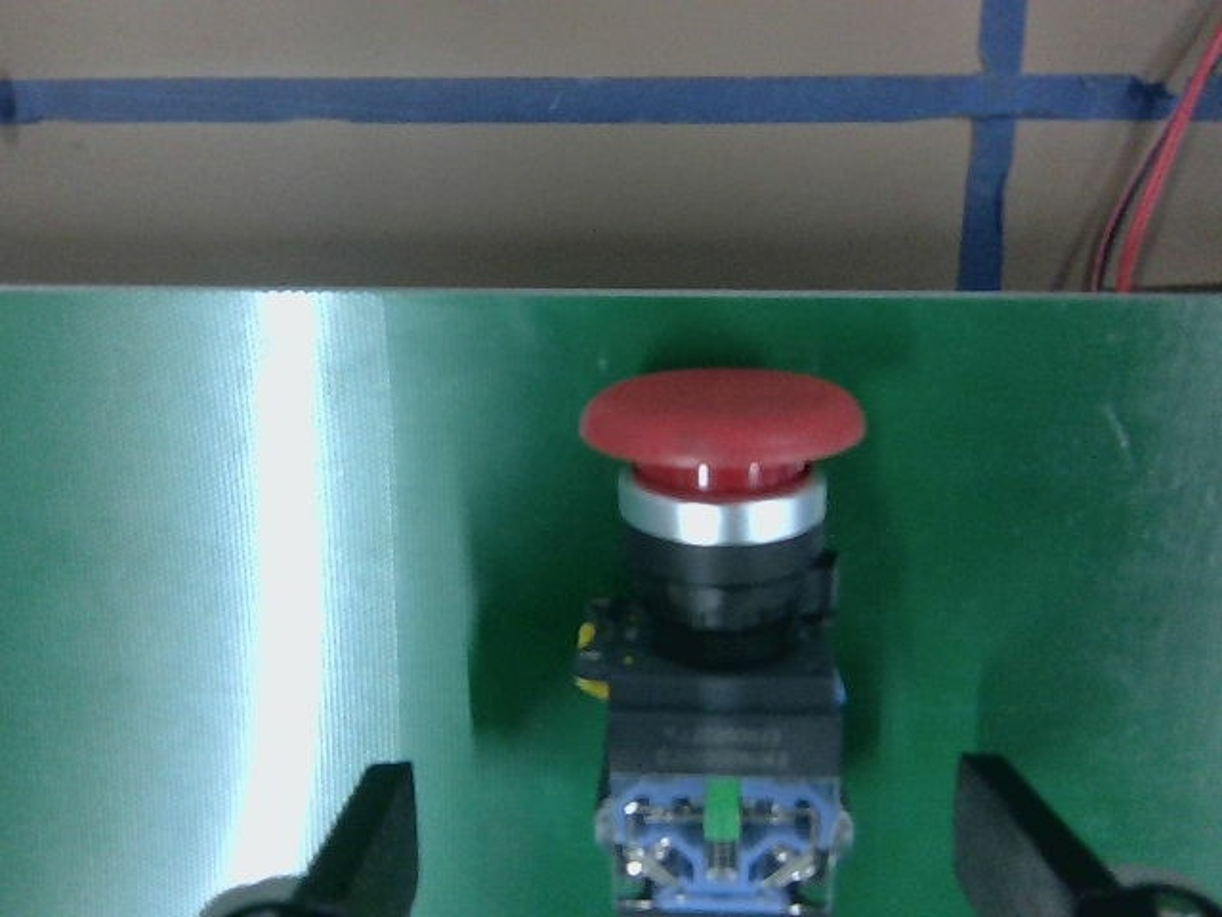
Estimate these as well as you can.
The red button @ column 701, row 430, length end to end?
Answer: Probably 0.042 metres.
